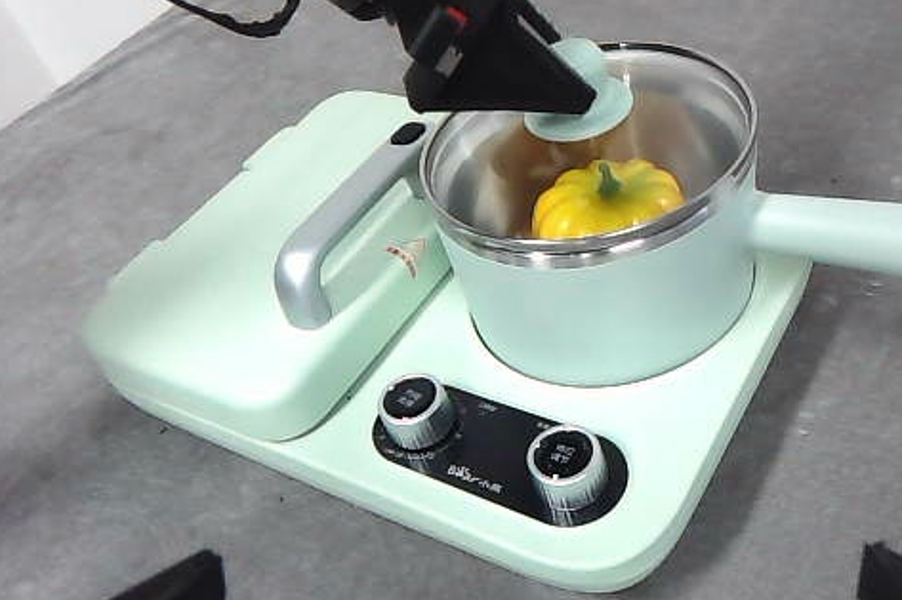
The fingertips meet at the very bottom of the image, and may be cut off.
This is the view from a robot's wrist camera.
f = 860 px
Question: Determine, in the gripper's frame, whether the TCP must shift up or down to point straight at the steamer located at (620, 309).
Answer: down

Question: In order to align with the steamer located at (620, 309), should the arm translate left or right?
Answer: right

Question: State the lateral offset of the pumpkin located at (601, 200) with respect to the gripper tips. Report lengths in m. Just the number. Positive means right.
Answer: +0.03

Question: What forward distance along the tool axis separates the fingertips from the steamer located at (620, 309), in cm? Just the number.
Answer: 26

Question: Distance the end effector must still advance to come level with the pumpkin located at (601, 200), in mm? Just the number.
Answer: 331

